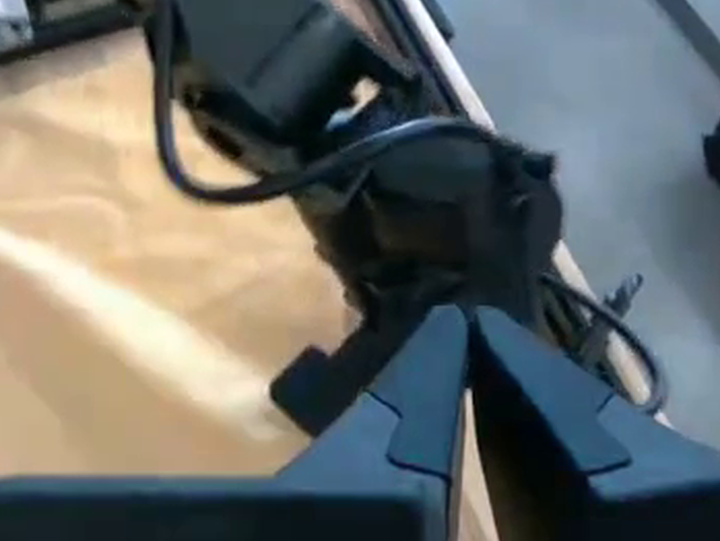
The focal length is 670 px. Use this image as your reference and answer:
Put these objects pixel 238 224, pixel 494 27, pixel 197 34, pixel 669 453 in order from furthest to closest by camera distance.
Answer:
pixel 494 27
pixel 238 224
pixel 197 34
pixel 669 453

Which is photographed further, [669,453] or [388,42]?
[388,42]

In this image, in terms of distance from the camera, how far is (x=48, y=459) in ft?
1.50

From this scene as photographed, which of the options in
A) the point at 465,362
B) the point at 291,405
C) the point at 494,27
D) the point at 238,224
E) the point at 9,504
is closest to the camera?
the point at 9,504

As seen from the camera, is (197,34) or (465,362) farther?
(197,34)

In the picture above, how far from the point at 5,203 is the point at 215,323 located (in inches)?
7.67

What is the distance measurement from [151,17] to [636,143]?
1.31 m

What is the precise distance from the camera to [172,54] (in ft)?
0.84

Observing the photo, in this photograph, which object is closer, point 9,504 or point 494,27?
point 9,504

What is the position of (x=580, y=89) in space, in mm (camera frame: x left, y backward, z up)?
(-494, -1438, 403)

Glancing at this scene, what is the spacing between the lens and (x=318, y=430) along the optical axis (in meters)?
0.36

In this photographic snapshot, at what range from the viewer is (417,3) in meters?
0.57

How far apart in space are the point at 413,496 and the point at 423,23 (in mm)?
577

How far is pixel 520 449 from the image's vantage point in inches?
2.92

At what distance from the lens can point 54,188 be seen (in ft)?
1.75

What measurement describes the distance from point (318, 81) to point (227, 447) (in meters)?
0.28

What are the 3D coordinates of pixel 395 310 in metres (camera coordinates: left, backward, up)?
(-0.019, -0.339, -0.020)

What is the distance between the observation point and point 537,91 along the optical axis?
4.725ft

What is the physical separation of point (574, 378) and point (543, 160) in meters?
0.20

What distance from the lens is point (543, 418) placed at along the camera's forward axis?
6.8 cm

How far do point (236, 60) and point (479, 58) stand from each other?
1.33 meters

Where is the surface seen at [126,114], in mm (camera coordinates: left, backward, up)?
(189, -560, 128)

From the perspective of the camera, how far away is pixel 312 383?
0.37m
